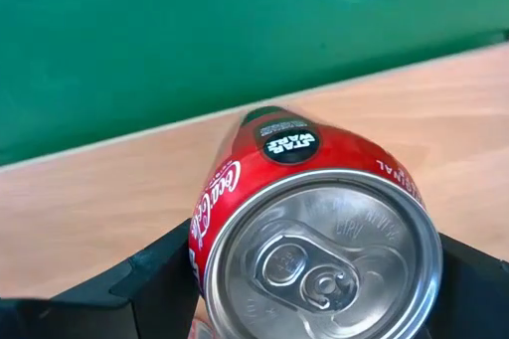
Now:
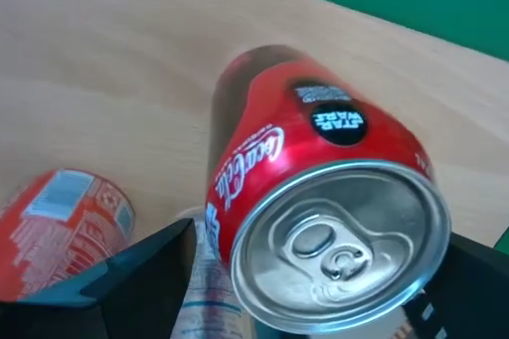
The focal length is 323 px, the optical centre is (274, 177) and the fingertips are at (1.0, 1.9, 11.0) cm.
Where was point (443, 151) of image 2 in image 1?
[444, 153]
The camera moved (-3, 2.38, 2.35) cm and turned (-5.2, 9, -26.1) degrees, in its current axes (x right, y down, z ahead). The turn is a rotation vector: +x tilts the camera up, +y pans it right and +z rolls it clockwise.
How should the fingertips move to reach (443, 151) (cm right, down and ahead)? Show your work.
Same point in image 1: (444, 153)
Lens distortion: small
With the camera's turn undone = (444, 153) rotated by (5.2, -9, 26.1) degrees = (385, 188)
Disparity in x = 385 - 443 = -58 px
Pixels from centre = 385 - 274 = 111 px
Depth = (focal length * move right - pixels from centre * move ahead) / disparity = (323 * (-3) - 111 * 2.35) / (-58) = (-969 - 260.85) / (-58) = -1229.85 / (-58) = 21.2 cm
Right of the camera = (x - centre x) * depth / focal length = (443 - 274) * 21.2 / 323 = 11.1 cm
Down from the camera = (y - centre y) * depth / focal length = (151 - 177) * 21.2 / 323 = -1.7 cm
From the fingertips = (right, down, depth) - fingertips = (11.1, -1.7, 21.2) - (1.0, 1.9, 11.0) = (10.1, -3.6, 10.2) cm
Between the fingers? no
